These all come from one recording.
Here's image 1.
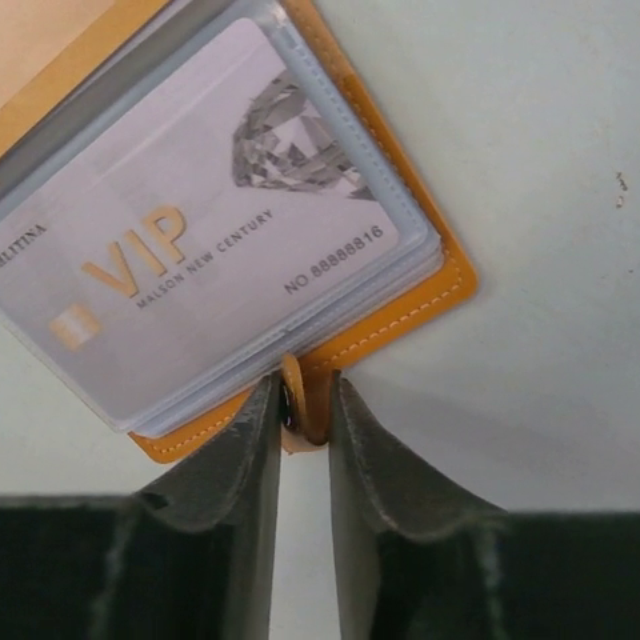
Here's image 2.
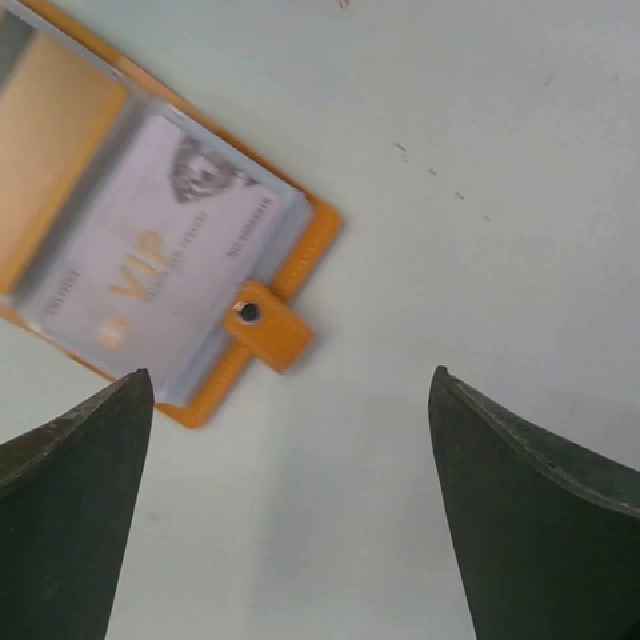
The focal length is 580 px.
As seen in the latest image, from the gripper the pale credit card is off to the left.
